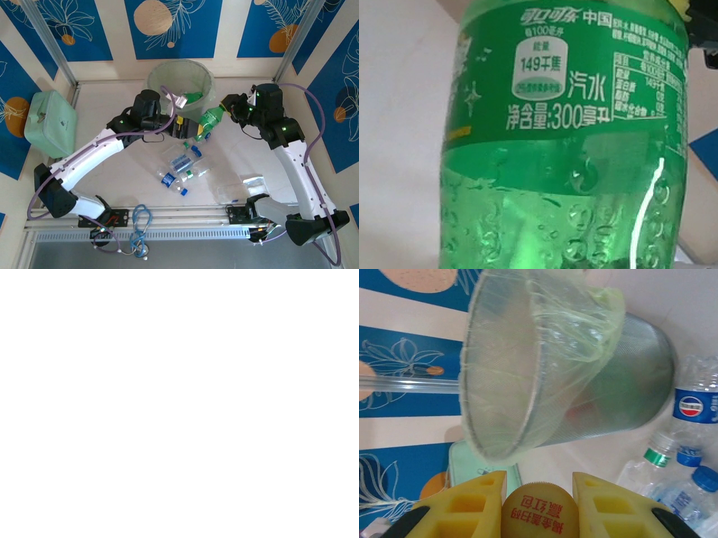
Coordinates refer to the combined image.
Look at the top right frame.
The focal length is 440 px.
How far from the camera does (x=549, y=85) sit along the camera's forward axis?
0.288 ft

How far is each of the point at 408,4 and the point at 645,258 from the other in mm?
571

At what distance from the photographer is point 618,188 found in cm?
8.4

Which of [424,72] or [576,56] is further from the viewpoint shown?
[424,72]

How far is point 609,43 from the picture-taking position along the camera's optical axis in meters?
0.09

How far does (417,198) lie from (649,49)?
1.313 ft

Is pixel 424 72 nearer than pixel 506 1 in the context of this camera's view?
No

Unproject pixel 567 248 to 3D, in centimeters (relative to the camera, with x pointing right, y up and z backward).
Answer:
(0.5, -2.1, -8.0)

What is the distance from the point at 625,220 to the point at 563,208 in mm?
12

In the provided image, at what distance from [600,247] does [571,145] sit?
0.02m

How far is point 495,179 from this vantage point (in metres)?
0.08

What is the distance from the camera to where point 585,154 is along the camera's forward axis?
0.09m

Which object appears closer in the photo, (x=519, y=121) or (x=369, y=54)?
(x=519, y=121)

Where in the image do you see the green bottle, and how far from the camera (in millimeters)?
(556,227), 81 millimeters

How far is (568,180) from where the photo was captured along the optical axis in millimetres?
83

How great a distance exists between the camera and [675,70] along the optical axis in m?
0.10

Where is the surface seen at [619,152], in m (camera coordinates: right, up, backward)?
(0.016, -0.003, -0.086)

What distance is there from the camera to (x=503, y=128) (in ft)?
0.28
